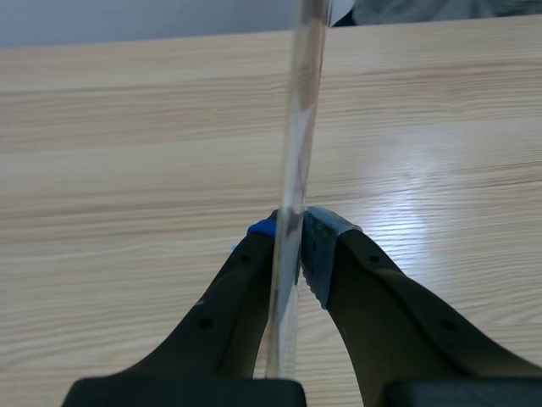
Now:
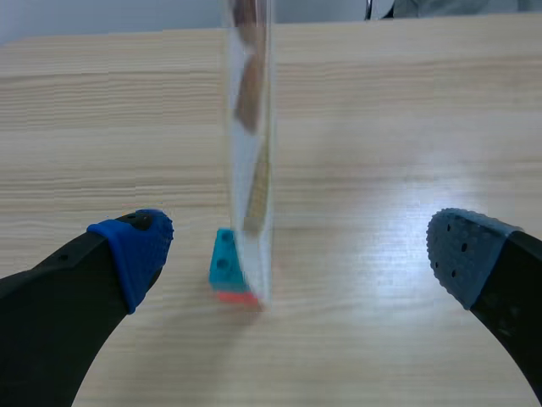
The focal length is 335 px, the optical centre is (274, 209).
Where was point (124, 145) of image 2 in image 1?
[71, 170]
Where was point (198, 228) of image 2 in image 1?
[146, 261]
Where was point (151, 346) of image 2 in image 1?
hidden
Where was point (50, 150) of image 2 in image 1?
out of view
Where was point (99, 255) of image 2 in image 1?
on the gripper
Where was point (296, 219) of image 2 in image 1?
hidden
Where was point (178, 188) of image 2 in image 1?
[126, 218]
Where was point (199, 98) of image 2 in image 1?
[151, 118]
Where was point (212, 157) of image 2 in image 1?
[163, 183]
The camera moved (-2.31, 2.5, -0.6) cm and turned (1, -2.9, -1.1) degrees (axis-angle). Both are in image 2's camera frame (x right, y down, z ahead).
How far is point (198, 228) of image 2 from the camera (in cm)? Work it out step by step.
Match in image 1: (146, 261)
Lens distortion: small
With the camera's turn undone = (146, 261) rotated by (-1, 2.9, 1.1) degrees = (164, 264)
Disparity in y = 264 - 228 = 36 px
Pixels from centre = 264 - 209 = 55 px
Depth = (focal length * move down - pixels from centre * move ahead) / disparity = (335 * 2.5 - 55 * (-0.6)) / 36 = (837.5 - (-33)) / 36 = 870.5 / 36 = 24.2 cm
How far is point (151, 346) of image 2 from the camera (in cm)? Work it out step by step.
Match in image 1: hidden, so can't triangulate
Estimated depth: about 20.1 cm
